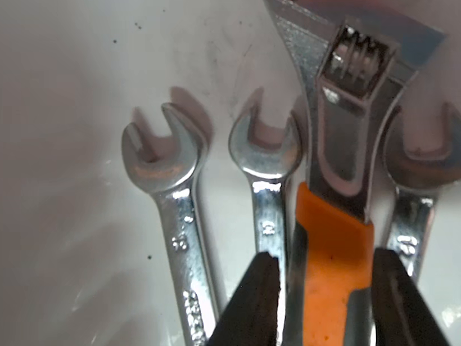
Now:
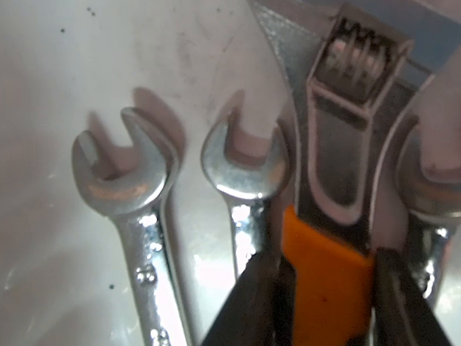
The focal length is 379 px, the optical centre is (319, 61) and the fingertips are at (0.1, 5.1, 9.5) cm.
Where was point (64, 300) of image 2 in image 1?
[112, 262]
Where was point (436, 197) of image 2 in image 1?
[418, 173]
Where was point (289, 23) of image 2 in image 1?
[303, 31]
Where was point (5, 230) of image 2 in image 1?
[70, 199]
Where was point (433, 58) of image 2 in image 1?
[416, 58]
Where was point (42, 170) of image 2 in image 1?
[96, 154]
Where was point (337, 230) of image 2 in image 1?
[341, 200]
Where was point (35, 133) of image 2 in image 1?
[91, 125]
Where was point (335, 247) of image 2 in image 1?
[339, 214]
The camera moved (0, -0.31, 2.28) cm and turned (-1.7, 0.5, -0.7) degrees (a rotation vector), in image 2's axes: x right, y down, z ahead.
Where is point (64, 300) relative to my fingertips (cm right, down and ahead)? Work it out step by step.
Same point in image 1: (112, 262)
Lens distortion: small
With the camera's turn undone = (112, 262) rotated by (1.7, -0.5, 0.7) degrees = (108, 246)
Disparity in y = 246 - 300 = -54 px
Pixels from centre = 246 - 61 = 185 px
Depth = (focal length * move down - pixels from centre * move ahead) / disparity = (379 * (-0.31) - 185 * 2.28) / (-54) = (-117.49 - 421.8) / (-54) = -539.29 / (-54) = 10.0 cm
Right of the camera: about -6.8 cm
Down from the camera: about 5.9 cm
Offset = (right, down, depth) - fingertips = (-6.8, 5.9, 10.0) - (0.1, 5.1, 9.5) = (-6.9, 0.8, 0.5) cm
Between the fingers? no
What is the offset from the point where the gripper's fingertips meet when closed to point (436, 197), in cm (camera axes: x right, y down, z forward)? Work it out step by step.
Same point in image 1: (418, 173)
Lens distortion: small
With the camera's turn undone = (418, 173) rotated by (1.7, -0.5, 0.7) degrees = (412, 162)
Disparity in y = 162 - 197 = -35 px
Pixels from centre = 162 - 61 = 101 px
Depth = (focal length * move down - pixels from centre * move ahead) / disparity = (379 * (-0.31) - 101 * 2.28) / (-35) = (-117.49 - 230.28) / (-35) = -347.77 / (-35) = 9.9 cm
Right of the camera: about 3.1 cm
Down from the camera: about 3.3 cm
Offset = (right, down, depth) - fingertips = (3.1, 3.3, 9.9) - (0.1, 5.1, 9.5) = (3.0, -1.8, 0.4) cm
Between the fingers? maybe
